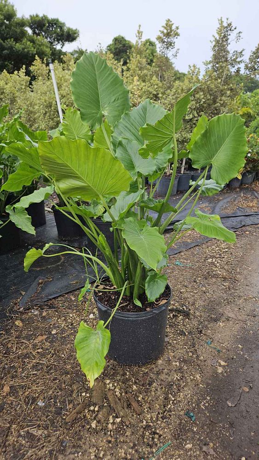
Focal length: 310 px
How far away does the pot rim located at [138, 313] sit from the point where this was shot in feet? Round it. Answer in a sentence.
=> I'd estimate 5 ft.
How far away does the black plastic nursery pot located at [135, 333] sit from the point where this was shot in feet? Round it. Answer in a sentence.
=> I'd estimate 5 ft.
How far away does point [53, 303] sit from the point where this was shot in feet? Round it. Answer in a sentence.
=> I'd estimate 7 ft.
